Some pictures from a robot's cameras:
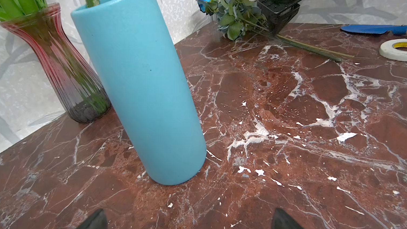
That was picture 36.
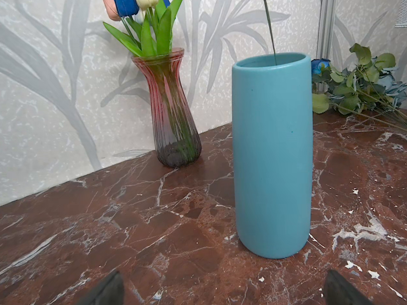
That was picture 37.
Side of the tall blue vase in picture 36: left.
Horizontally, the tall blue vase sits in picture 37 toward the right.
